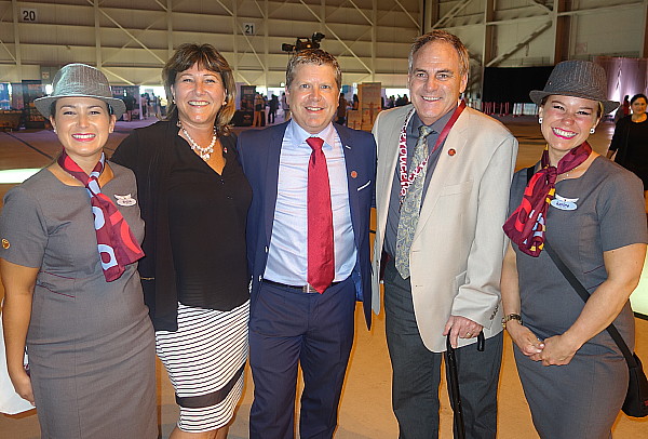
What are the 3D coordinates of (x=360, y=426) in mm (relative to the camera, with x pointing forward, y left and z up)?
(3053, -193, -1106)

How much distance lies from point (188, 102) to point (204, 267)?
2.12 ft

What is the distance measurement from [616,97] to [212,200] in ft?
69.9

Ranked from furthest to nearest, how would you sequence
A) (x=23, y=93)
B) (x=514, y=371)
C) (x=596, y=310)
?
1. (x=23, y=93)
2. (x=514, y=371)
3. (x=596, y=310)

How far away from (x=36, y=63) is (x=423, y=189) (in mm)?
23657

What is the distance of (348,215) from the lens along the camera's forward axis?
243 centimetres

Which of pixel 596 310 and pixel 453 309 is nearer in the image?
pixel 596 310

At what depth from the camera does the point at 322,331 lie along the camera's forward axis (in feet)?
7.91

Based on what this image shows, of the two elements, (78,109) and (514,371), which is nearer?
(78,109)

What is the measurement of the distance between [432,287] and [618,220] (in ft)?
2.42

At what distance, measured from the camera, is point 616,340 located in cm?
191

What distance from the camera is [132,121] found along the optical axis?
2386cm

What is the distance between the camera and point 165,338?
2.20m

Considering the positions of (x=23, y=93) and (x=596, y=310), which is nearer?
(x=596, y=310)

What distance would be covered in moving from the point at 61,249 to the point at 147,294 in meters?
0.47

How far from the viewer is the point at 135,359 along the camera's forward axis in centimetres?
199

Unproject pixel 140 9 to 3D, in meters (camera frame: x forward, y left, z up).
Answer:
(23.38, 7.50, 8.60)

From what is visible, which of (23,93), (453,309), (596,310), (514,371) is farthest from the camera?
(23,93)

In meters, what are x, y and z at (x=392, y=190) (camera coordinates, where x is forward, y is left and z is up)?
(2.39, -0.29, 0.12)

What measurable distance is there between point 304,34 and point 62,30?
32.9ft

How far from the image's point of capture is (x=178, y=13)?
2378 cm

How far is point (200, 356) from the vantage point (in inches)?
86.8

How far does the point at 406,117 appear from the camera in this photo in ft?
8.11
